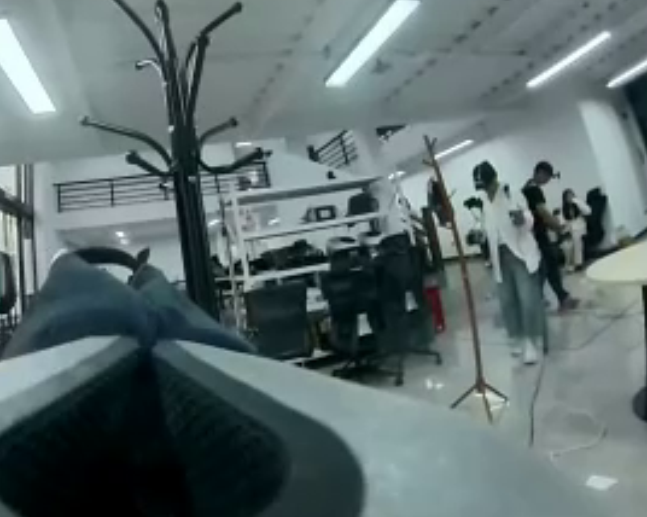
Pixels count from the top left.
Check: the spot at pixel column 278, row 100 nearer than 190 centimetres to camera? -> no
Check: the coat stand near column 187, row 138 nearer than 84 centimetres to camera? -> yes
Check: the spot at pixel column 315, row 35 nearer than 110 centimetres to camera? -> no
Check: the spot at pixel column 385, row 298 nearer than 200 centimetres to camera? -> no
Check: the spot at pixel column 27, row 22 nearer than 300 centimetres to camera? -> yes
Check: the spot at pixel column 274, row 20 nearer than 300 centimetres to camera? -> yes
